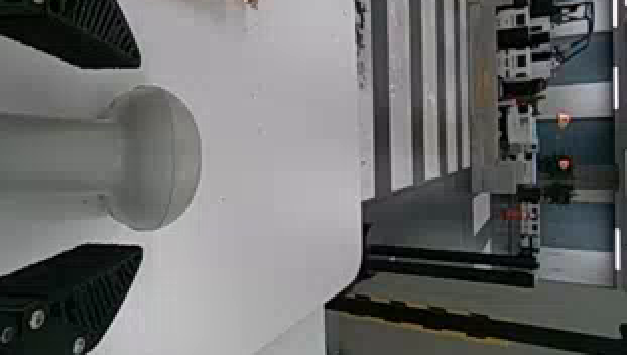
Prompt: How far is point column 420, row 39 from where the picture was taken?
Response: Roughly 3.77 m

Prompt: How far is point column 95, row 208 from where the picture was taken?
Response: Roughly 0.23 m

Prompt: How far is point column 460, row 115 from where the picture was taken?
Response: Roughly 5.47 m

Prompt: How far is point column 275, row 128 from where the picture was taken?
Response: Roughly 0.39 m

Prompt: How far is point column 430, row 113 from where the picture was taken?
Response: Roughly 4.07 m

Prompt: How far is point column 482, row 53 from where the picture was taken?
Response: Roughly 6.63 m

